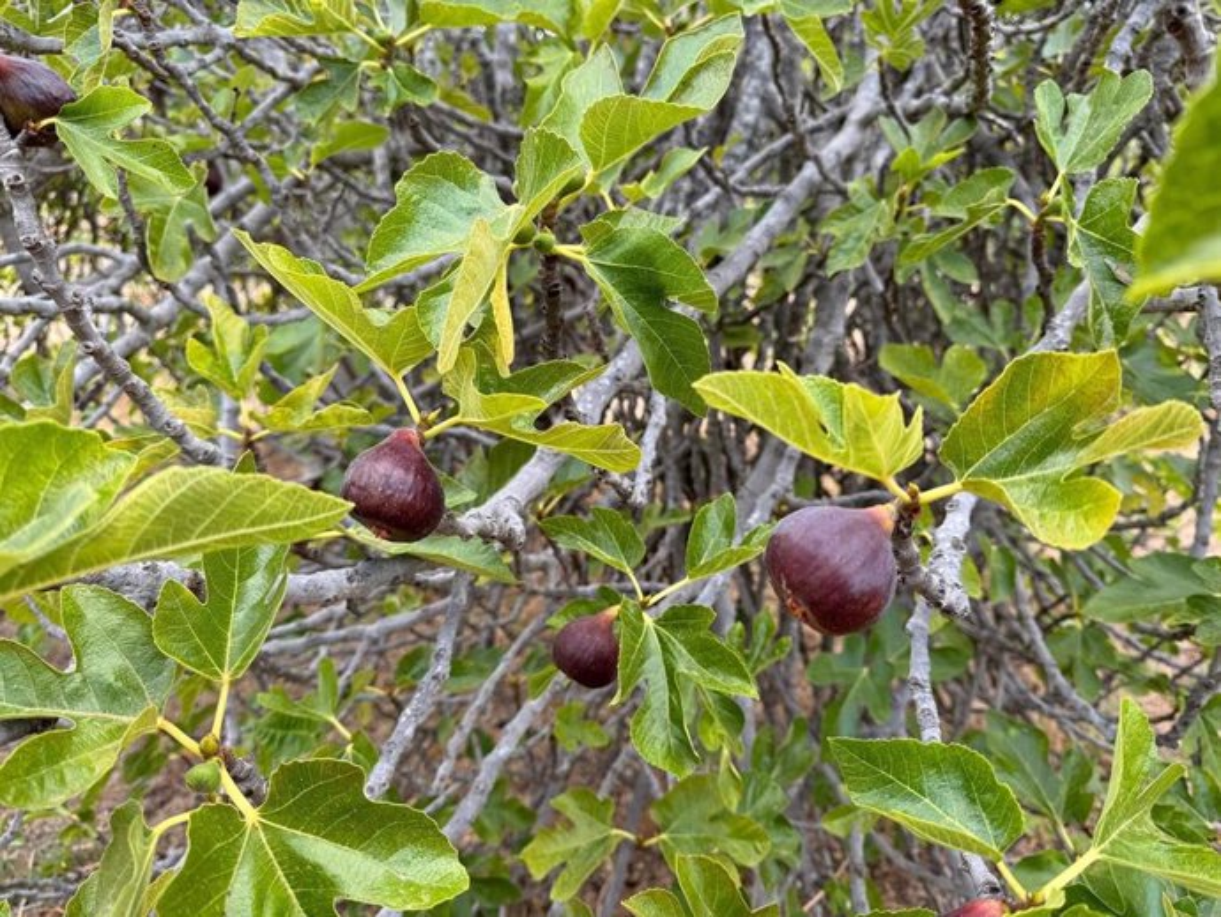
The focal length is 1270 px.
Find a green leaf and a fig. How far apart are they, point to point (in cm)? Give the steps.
Green leaf: at (1057, 441), depth ≈ 41.0 cm
Fig: at (834, 567), depth ≈ 42.2 cm
Difference in the image plane ≈ 8.1 cm
Depth difference = 42.2 − 41.0 = 1.2 cm
Straight-line distance = √(difference in the image plane² + depth difference²) = √(8.1² + 1.2²) = 8.2 cm
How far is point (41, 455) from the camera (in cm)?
33.5
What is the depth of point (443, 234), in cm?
48.3
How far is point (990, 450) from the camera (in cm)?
41.8
